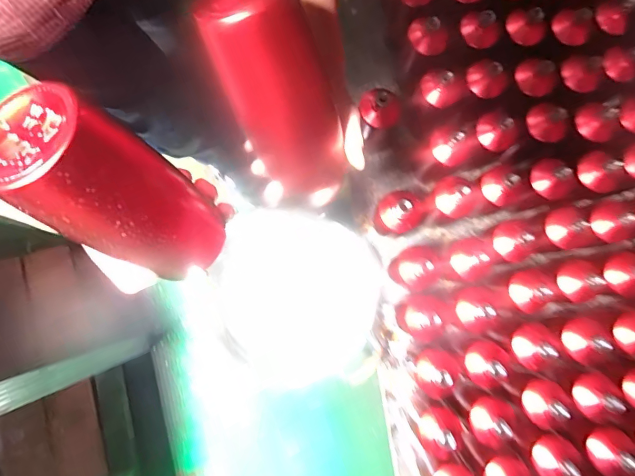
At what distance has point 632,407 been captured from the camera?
702mm

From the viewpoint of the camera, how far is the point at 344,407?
94.7 centimetres

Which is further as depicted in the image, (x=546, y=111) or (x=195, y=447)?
(x=195, y=447)

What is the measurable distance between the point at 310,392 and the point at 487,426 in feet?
1.277

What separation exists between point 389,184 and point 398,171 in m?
0.037

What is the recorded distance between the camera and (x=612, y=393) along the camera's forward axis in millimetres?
699

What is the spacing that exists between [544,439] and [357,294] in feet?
1.427

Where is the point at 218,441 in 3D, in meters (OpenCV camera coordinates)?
(-0.211, 0.440, 0.919)

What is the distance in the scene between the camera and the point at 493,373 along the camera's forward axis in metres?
0.683

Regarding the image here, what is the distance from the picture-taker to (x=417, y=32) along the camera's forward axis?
0.781 m

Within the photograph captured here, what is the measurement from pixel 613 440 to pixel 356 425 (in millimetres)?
498

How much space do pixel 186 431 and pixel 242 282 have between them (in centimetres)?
35.7

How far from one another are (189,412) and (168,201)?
77.5 cm

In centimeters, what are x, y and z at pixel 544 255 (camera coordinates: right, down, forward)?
(50.4, 3.9, 89.1)

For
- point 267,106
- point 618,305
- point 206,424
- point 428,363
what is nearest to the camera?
point 267,106

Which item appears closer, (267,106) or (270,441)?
(267,106)

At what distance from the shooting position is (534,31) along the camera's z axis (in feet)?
2.485

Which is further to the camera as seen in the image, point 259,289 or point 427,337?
point 259,289

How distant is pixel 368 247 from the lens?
91.7 cm

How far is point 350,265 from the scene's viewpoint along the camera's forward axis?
0.923 metres

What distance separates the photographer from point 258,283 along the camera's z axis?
934 millimetres

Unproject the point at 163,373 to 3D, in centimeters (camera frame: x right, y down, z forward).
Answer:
(-34.2, 30.5, 96.1)

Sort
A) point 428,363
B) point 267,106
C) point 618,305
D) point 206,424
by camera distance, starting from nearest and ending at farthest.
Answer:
point 267,106 < point 428,363 < point 618,305 < point 206,424
